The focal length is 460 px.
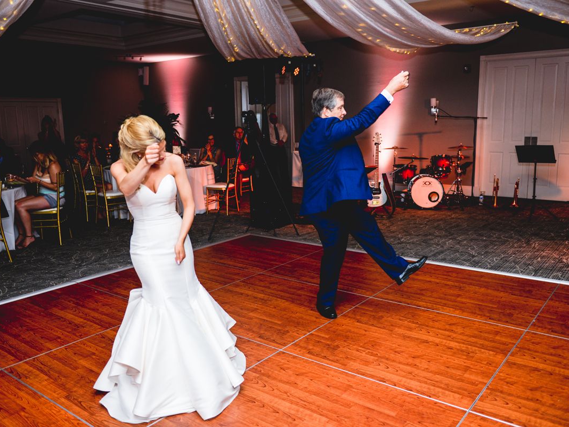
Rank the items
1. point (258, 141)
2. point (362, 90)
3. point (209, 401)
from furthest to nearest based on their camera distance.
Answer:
1. point (362, 90)
2. point (258, 141)
3. point (209, 401)

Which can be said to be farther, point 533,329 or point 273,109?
point 273,109

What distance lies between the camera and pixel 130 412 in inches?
90.3

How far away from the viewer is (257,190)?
21.3 feet

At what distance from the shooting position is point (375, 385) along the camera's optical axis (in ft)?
8.30

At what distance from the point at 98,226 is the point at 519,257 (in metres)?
5.79

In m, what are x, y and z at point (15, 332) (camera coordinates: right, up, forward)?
(-1.92, -0.85, 3.34)

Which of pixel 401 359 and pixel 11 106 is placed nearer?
pixel 401 359

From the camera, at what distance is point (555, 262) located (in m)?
4.72

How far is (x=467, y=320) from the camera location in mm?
3323

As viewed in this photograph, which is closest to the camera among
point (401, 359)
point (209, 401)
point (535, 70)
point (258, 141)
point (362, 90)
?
point (209, 401)

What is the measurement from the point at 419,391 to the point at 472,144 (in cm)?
743

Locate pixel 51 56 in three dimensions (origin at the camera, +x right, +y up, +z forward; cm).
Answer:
(-598, 402, 1196)

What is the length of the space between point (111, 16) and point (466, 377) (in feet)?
32.1

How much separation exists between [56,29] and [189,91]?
4065mm

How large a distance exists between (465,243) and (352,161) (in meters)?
2.96

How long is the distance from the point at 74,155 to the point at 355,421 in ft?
22.1

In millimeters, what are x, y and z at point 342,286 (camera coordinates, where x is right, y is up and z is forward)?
(515, -650, 4134)

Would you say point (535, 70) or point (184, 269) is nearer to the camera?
point (184, 269)

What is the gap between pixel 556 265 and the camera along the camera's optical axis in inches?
181

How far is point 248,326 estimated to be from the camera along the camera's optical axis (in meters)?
3.35

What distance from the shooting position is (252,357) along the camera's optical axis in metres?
2.87

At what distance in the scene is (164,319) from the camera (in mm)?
2353
